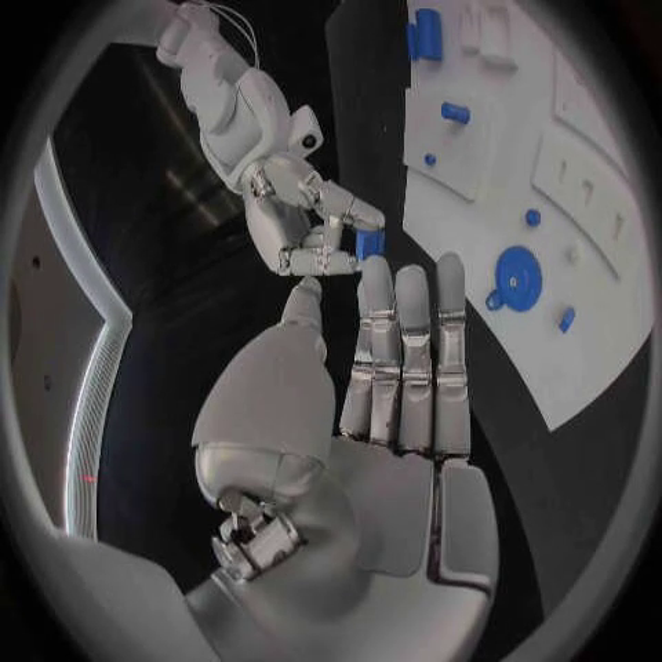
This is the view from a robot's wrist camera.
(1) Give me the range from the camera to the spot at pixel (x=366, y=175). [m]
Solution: 0.382 m.
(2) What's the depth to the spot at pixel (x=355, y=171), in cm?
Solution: 41.9 cm.
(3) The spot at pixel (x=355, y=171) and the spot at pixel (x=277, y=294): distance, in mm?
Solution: 683 mm.
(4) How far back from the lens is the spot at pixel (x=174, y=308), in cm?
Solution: 107.0 cm.
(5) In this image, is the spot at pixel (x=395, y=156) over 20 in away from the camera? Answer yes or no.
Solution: No.
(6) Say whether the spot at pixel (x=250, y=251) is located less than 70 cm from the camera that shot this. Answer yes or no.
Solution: No.
